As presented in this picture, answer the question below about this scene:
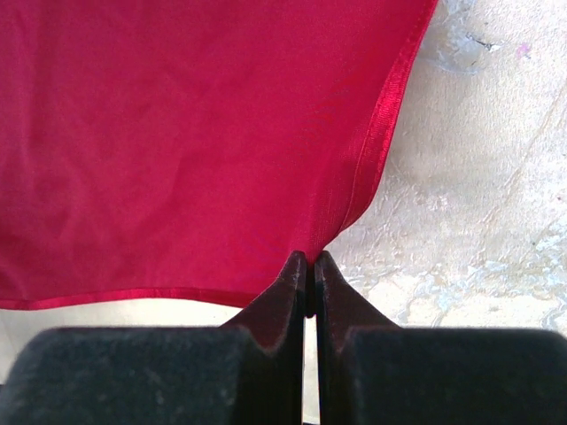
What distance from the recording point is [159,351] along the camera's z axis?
0.034m

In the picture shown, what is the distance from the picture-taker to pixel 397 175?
193 millimetres

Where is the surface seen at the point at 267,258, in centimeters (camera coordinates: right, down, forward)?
(-1.0, 2.8, 23.8)

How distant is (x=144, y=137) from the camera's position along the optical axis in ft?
0.786

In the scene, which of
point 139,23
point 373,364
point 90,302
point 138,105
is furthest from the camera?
point 90,302

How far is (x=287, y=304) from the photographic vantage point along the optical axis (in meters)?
0.091

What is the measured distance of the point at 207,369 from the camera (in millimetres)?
33

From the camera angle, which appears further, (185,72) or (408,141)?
(185,72)

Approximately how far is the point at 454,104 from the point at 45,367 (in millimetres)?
179

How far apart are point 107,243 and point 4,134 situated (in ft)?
0.334

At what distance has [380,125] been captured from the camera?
0.177 metres

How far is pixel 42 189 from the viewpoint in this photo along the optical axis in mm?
288

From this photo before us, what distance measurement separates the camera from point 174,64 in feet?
0.700

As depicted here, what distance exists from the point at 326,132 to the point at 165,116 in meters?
0.097

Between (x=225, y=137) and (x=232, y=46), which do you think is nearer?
(x=232, y=46)

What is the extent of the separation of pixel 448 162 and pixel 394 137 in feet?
0.094

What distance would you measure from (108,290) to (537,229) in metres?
0.296

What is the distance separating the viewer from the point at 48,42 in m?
0.236

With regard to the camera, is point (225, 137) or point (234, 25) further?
point (225, 137)

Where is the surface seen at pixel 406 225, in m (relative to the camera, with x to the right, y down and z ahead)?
(0.066, 0.007, 0.202)

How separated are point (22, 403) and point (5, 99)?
0.300 meters

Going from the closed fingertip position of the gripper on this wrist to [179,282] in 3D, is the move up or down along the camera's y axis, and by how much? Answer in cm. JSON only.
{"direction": "down", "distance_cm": 3.1}

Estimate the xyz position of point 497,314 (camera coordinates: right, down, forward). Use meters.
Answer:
(0.118, 0.057, 0.202)

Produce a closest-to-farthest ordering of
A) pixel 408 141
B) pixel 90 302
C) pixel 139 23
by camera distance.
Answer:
pixel 408 141
pixel 139 23
pixel 90 302

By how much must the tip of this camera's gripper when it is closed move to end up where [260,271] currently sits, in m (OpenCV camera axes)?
(-0.024, 0.019, 0.095)

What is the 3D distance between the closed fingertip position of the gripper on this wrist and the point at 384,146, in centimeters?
6.9

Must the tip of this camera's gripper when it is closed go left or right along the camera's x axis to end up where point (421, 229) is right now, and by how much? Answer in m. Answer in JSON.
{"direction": "right", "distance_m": 0.063}
